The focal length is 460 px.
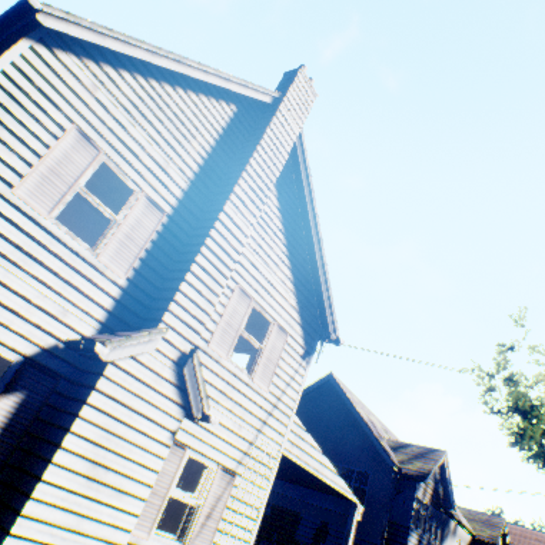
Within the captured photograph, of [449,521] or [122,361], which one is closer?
[122,361]

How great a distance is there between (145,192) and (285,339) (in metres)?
5.58

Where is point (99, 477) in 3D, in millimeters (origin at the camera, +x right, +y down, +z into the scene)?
(-2683, 3130, 7858)

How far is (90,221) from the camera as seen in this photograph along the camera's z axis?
39.5 feet

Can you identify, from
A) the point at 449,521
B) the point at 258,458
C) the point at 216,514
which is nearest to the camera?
the point at 216,514

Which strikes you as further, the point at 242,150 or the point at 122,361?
the point at 242,150

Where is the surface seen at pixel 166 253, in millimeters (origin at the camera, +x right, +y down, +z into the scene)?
(-2142, -442, 9545)

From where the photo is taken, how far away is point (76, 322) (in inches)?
320

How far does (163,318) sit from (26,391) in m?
2.34

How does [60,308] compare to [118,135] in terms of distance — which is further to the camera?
[118,135]

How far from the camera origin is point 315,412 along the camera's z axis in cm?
3002

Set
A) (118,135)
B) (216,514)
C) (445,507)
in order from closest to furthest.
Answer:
(118,135)
(216,514)
(445,507)

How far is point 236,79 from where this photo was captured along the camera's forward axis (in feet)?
34.2

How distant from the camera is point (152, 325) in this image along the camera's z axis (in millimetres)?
8819

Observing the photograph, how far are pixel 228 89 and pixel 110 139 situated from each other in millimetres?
3246

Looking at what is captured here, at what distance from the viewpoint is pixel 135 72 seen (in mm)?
8887

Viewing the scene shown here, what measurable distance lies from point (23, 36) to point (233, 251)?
550cm

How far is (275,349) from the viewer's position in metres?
12.2

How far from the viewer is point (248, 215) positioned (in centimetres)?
1056

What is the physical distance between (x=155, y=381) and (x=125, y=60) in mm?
6103

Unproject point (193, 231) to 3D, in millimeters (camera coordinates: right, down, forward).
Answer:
(-1695, -963, 10070)

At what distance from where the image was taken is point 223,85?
10220 mm

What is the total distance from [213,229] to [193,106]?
2.89 meters
